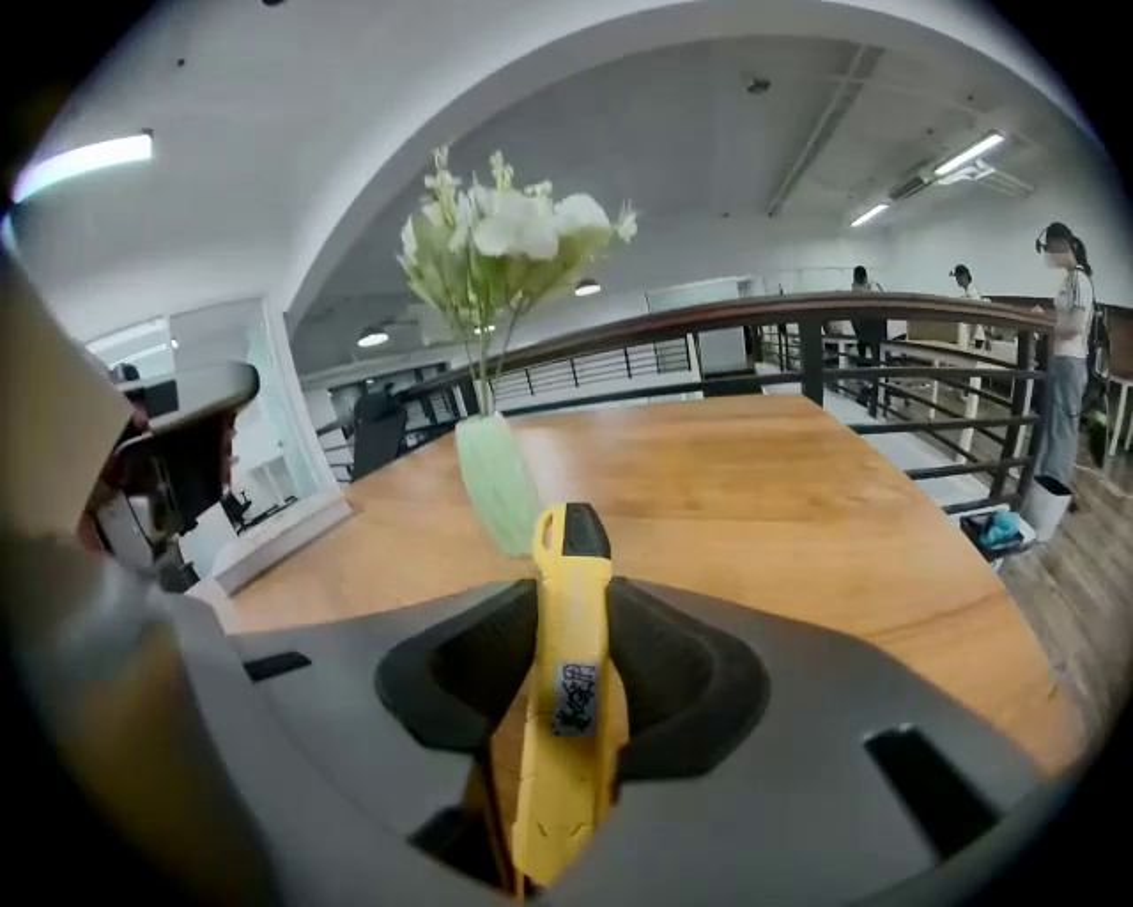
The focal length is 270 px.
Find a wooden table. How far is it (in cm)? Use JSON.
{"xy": [779, 496], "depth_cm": 24.9}
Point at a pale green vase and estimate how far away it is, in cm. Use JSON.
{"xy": [496, 482], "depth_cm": 21.3}
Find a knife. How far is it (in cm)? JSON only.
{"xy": [569, 693], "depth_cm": 8.0}
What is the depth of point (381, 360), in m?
4.212
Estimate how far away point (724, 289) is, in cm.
412.1
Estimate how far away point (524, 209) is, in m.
0.133
